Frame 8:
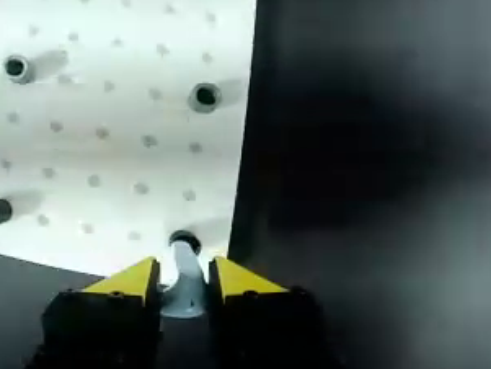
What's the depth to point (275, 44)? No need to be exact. 160 mm from the camera.
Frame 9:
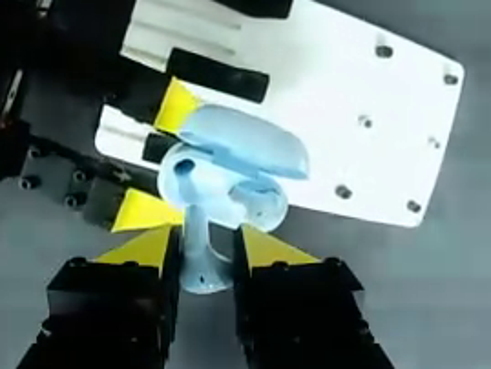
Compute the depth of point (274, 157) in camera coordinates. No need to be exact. Roughly 131 mm from the viewpoint.
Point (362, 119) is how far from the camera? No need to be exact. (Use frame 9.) Roughly 306 mm.
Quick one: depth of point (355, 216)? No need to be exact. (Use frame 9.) Maybe 336 mm.
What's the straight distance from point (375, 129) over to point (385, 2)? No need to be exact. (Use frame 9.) About 110 mm apart.
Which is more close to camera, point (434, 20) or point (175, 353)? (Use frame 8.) Point (175, 353) is the nearer one.
